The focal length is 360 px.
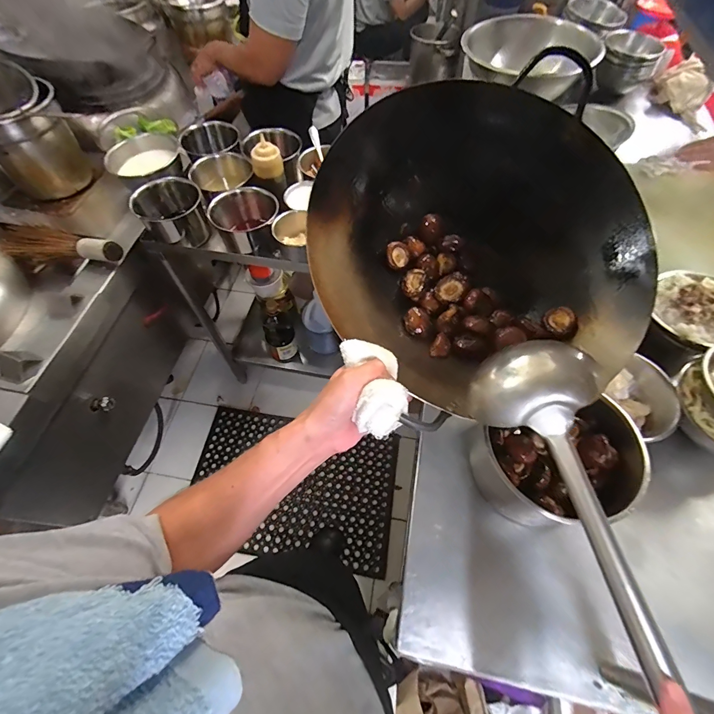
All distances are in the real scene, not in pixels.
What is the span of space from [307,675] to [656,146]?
57.43 inches

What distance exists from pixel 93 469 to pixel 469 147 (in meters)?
1.054

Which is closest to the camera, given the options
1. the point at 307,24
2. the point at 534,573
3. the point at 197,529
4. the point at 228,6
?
the point at 197,529

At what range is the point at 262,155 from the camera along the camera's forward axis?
0.825 metres

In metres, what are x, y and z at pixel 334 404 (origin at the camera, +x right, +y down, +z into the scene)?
(-0.022, 0.046, 0.356)

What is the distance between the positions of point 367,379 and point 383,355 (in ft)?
0.160

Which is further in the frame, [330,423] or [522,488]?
[522,488]

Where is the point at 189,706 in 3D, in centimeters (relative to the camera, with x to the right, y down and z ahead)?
(-7.9, 16.4, 17.1)

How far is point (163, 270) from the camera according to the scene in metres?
0.945

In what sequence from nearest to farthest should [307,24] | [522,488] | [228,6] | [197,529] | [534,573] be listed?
[197,529]
[522,488]
[534,573]
[307,24]
[228,6]

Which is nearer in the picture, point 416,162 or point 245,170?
point 416,162

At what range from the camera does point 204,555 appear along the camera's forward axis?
35.1 cm

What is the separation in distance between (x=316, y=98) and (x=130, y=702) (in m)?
1.270

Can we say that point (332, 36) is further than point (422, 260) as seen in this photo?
Yes

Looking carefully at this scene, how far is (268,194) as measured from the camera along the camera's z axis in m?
0.843

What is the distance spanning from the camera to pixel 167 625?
0.178 metres

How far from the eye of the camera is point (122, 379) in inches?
37.17

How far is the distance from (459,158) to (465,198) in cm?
5.6

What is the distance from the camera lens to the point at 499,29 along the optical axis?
1026 millimetres

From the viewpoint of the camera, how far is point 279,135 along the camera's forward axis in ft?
3.124

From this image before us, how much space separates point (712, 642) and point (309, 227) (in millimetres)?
677

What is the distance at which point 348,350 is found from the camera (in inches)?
15.61

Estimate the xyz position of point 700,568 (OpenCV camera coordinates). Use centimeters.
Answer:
(46.2, 28.4, 49.0)
